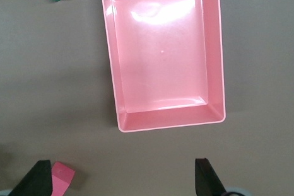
The gripper is lined up with the pink tray near (217, 47) once it moves 7 in to the right and 3 in up.
The forward distance from the fingertips along the approach axis to the pink tray near (217, 47) is 15 in.
